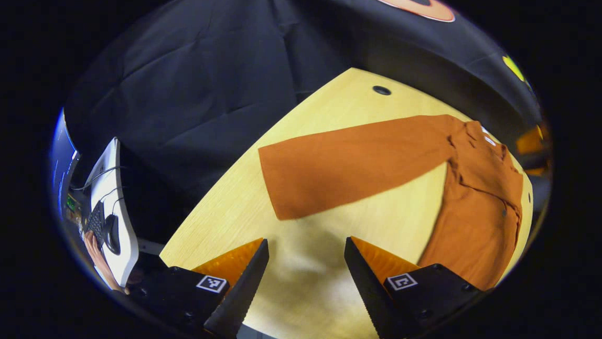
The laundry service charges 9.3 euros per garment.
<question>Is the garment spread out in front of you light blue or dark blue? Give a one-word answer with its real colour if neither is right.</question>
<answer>Orange</answer>
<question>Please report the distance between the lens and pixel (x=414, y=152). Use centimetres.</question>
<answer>24.6 cm</answer>
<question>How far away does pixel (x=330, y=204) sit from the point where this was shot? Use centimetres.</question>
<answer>20.5 cm</answer>
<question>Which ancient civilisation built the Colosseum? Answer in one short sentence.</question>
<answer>The ancient Romans built the Colosseum.</answer>
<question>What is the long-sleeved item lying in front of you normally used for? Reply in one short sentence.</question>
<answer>It is worn as clothing on the upper body.</answer>
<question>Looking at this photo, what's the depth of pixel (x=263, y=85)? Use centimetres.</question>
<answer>51.6 cm</answer>
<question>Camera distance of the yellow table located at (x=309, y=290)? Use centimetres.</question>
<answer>13.9 cm</answer>
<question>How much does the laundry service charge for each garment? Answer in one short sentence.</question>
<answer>It charges 9.3 euros per garment.</answer>
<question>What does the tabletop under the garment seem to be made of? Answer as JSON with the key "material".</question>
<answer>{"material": "wood"}</answer>
